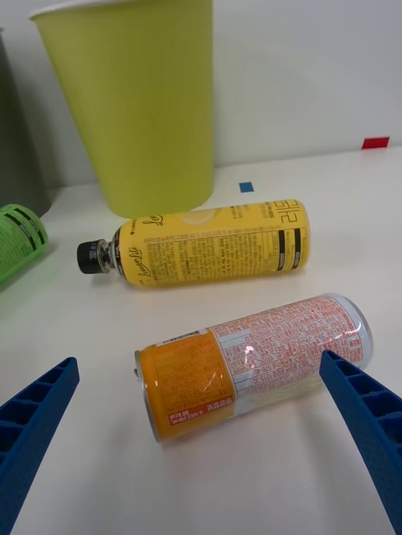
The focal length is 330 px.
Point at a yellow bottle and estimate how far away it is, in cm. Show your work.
Pixel: (201, 245)
Opposite edges: (78, 262), (309, 233)
Apparent size = √((309 - 78)² + (262 - 233)²) = 233 px
Physical size ≈ 20.5 cm
Depth = focal length × physical size / apparent size = 330 × 20.5 / 233 = 29.0 cm
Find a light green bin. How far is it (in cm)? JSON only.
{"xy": [139, 99], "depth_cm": 34.5}
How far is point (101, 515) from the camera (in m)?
0.167
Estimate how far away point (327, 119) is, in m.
0.540
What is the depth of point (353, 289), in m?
0.283
